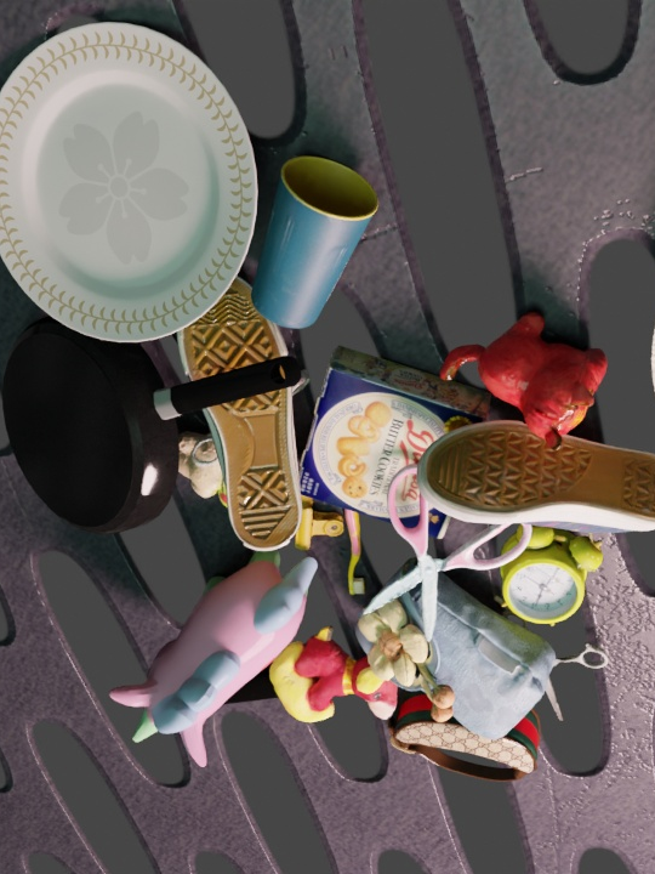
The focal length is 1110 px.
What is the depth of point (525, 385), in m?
0.860
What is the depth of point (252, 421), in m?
0.923
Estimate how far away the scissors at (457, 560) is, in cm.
99.0
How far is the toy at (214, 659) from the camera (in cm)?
108.2
